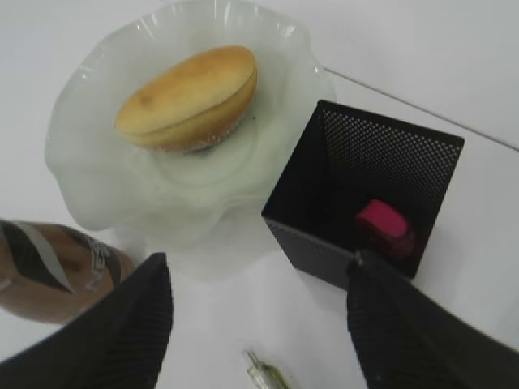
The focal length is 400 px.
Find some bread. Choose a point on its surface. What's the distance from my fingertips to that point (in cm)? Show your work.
Where the fingertips would meet: pixel (257, 262), depth: about 12.1 cm
Bread: pixel (191, 105), depth: about 29.1 cm
Forward = object depth - fingertip depth = 29.1 - 12.1 = 17.0 cm
Right of the fingertips: about -5.0 cm
Down from the fingertips: about -7.9 cm
Total distance = sqrt(forward^2 + right^2 + down^2) = sqrt(17.0^2 + (-5.0)^2 + (-7.9)^2) = 19.4 cm
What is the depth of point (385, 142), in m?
0.210
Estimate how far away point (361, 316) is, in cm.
10.6
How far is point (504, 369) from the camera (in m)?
0.063
